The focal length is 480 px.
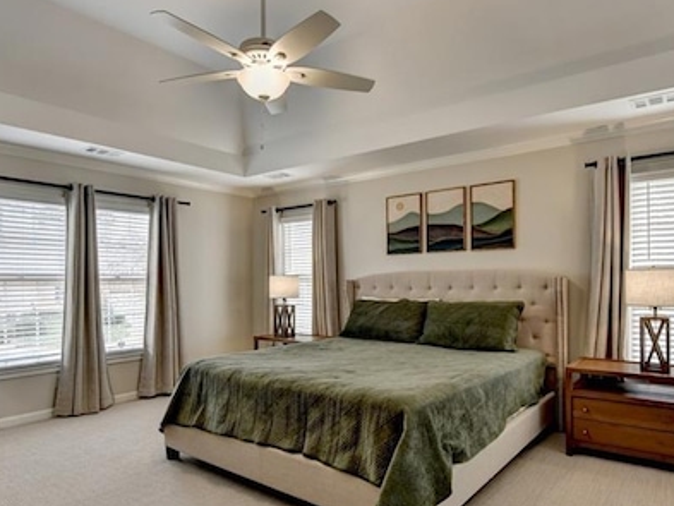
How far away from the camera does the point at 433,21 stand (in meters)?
3.66

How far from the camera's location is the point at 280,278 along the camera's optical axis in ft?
18.1

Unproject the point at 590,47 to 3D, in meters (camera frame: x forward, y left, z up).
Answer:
(3.22, -1.73, 1.39)

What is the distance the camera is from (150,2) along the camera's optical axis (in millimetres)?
3808

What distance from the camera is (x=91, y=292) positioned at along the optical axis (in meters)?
4.96

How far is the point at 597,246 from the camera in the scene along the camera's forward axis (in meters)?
3.70

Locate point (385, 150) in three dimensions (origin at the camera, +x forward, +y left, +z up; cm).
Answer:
(449, -46, 94)

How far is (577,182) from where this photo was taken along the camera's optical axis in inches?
157

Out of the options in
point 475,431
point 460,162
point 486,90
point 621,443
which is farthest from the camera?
point 460,162

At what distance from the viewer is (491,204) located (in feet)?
14.7

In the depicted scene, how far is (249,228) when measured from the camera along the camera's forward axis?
6.72 metres

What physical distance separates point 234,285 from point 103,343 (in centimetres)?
185

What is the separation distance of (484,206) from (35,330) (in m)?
4.41

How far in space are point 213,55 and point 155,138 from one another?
0.97 metres

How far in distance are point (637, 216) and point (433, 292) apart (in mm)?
1916

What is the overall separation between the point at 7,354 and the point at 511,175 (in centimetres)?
486

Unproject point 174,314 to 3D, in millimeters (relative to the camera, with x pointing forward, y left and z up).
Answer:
(5548, 1800, -710)

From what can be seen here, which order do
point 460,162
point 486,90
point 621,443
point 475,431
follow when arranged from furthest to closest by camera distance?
point 460,162
point 486,90
point 621,443
point 475,431

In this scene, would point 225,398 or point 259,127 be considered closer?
point 225,398

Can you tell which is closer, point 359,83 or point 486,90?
point 359,83

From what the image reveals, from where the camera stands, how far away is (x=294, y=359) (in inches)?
139

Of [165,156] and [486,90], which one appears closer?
[486,90]

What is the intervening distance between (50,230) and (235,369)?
2901mm
